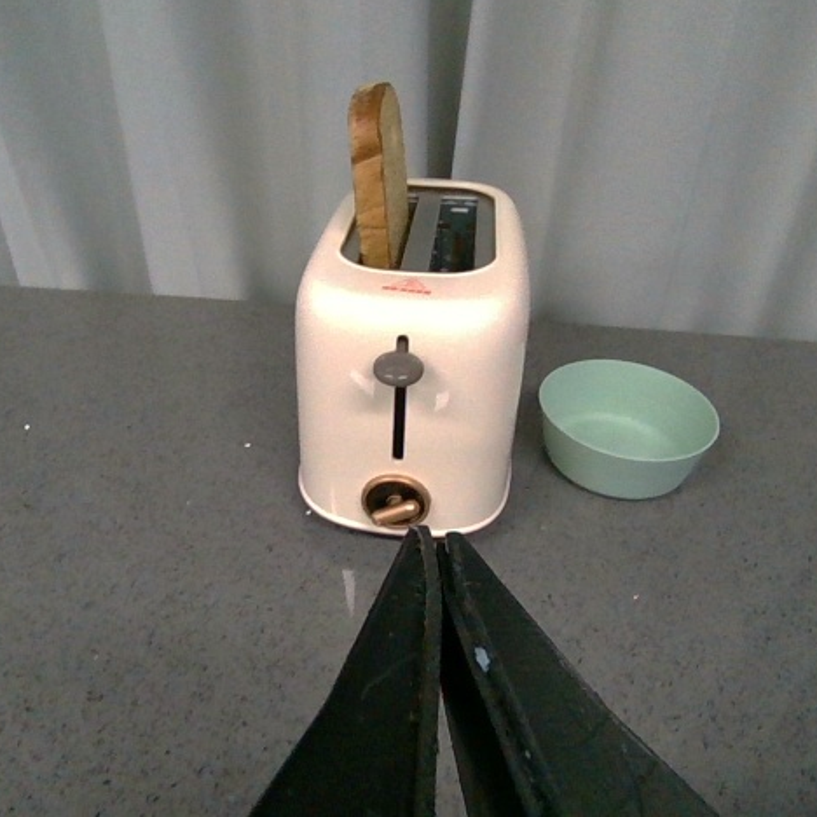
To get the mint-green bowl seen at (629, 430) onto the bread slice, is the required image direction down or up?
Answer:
Up
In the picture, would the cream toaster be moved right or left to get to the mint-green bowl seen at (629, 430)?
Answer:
Right
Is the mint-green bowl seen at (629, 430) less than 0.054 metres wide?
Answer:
No
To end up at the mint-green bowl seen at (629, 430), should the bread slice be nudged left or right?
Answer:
Right
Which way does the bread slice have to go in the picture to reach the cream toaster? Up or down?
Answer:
Down
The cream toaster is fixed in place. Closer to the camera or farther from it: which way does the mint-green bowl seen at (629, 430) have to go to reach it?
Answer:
Closer
